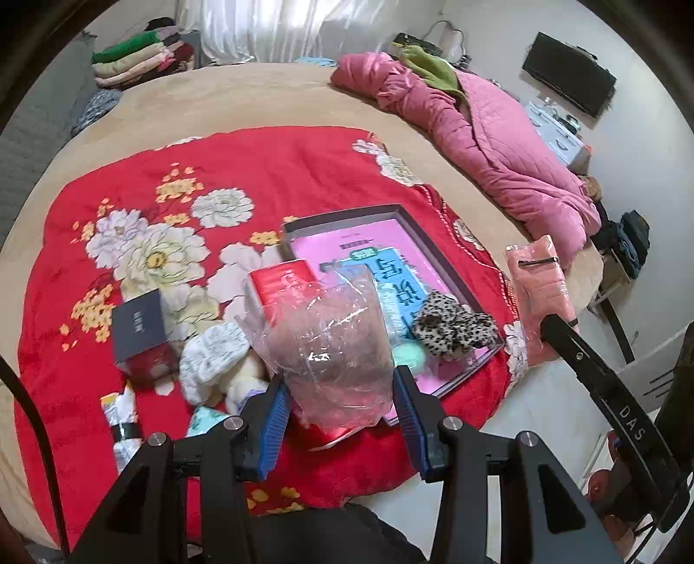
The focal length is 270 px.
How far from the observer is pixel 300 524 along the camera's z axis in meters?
0.217

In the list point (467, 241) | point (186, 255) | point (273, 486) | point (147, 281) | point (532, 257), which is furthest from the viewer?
point (467, 241)

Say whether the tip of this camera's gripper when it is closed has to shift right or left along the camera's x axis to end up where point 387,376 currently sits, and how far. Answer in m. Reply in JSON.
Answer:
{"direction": "right", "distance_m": 0.018}

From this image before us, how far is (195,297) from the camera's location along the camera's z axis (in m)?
0.309

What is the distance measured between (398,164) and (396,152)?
0.368 ft

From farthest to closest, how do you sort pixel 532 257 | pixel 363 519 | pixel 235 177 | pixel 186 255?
1. pixel 235 177
2. pixel 186 255
3. pixel 363 519
4. pixel 532 257

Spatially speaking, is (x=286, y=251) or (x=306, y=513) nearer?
(x=306, y=513)

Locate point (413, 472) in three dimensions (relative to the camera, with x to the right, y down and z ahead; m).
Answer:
(0.091, 0.225, 0.295)

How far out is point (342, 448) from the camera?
0.861 ft

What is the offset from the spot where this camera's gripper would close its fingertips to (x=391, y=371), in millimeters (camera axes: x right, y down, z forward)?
(20, -6, -21)

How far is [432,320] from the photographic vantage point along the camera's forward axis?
1.022ft

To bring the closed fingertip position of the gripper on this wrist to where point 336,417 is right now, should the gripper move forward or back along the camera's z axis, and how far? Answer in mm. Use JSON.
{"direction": "back", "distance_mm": 21}

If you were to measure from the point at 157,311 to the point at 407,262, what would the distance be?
0.364m

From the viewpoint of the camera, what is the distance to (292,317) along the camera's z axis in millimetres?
93

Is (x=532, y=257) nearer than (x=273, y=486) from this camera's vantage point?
Yes

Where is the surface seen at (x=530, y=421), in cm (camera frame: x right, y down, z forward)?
(78.6, 49.9, 84.0)

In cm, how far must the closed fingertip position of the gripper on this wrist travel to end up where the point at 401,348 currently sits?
17.6

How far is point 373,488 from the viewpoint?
0.272m

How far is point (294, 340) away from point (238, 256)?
0.304 m

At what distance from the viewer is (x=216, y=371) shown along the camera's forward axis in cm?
23.2

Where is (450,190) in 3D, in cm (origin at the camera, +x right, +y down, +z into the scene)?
(27.3, -29.0, 60.5)

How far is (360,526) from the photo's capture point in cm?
23.7

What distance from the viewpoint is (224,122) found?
1.873 feet

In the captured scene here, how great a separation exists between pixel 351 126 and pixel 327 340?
0.807 metres

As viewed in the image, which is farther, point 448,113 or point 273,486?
point 448,113

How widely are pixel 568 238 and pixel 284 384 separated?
2.408 feet

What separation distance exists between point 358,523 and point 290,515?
0.275 ft
